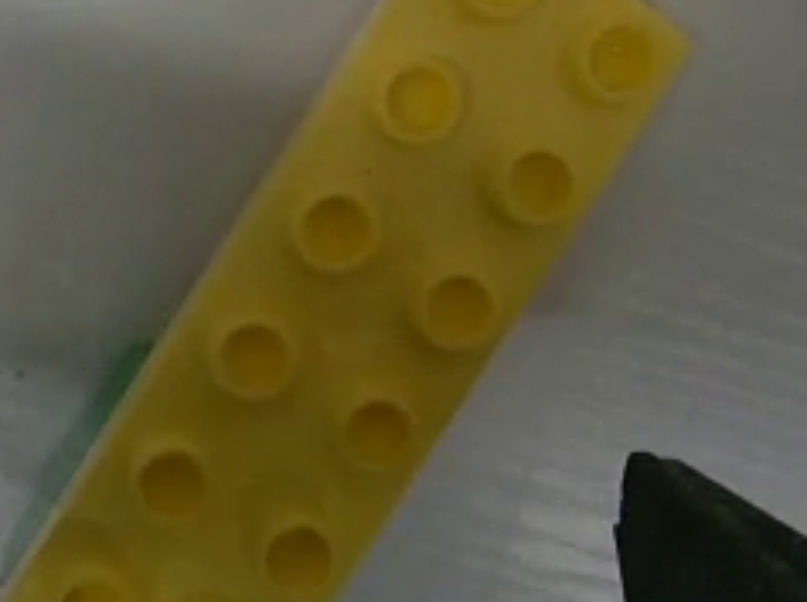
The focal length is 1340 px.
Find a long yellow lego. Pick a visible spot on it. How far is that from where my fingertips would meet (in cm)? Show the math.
Where the fingertips would meet: at (248, 478), depth ≈ 14.9 cm
Long yellow lego: at (355, 311), depth ≈ 14.7 cm
Ahead = object depth − fingertip depth = 14.7 − 14.9 = -0.2 cm
Right of the fingertips ≈ 1.2 cm
Down from the fingertips ≈ -1.9 cm
Straight-line distance = √(ahead² + right² + down²) = √((-0.2)² + 1.2² + (-1.9)²) = 2.3 cm
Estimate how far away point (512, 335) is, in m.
0.175
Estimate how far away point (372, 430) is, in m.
0.150
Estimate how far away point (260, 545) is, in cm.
14.8
